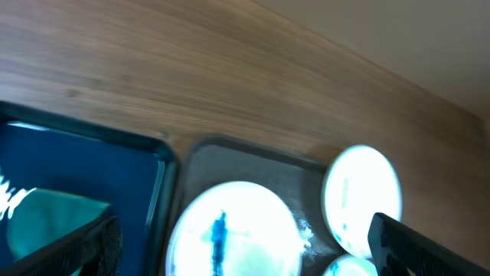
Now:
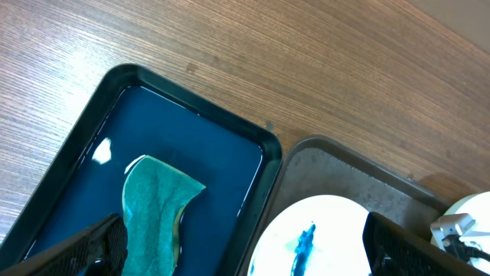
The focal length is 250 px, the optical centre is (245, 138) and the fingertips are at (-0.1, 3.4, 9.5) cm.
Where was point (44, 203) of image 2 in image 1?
out of view
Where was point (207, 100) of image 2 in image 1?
[91, 123]
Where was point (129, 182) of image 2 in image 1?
[17, 222]
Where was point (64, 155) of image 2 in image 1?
out of view
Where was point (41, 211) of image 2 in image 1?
out of view
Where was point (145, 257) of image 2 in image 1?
out of view
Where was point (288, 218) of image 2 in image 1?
[197, 212]
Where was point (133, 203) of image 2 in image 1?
[26, 241]
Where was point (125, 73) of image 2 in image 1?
out of view
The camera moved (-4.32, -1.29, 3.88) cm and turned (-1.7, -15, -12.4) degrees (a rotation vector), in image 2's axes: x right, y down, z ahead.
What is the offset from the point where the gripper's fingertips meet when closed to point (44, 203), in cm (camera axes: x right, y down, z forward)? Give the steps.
In image 1: out of view, so can't triangulate
Depth by eye: about 21.4 cm
Right of the camera: about -17.5 cm
Down from the camera: about 5.6 cm
Offset = (right, down, depth) - fingertips = (-17.5, 5.6, 21.4) - (-0.1, 3.4, 9.5) = (-17.4, 2.2, 11.9) cm
If I closed now, would that point be between the fingertips? no
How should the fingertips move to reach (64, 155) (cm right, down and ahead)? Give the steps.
In image 1: out of view, so can't triangulate
Depth by eye: about 21.2 cm
Right of the camera: about -15.6 cm
Down from the camera: about 1.4 cm
Offset = (right, down, depth) - fingertips = (-15.6, 1.4, 21.2) - (-0.1, 3.4, 9.5) = (-15.5, -2.0, 11.7) cm
If I closed now, would that point be between the fingertips? no
